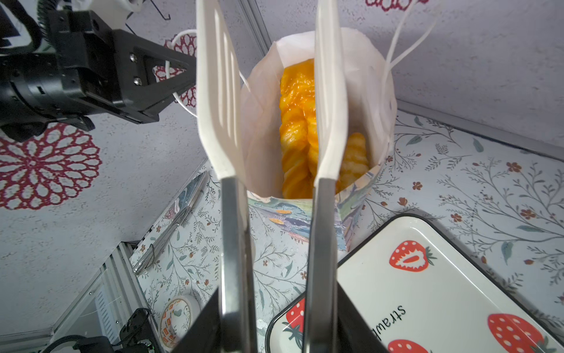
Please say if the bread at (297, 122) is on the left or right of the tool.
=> Right.
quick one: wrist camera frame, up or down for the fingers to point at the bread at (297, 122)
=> Up.
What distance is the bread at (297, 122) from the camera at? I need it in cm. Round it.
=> Roughly 29 centimeters.
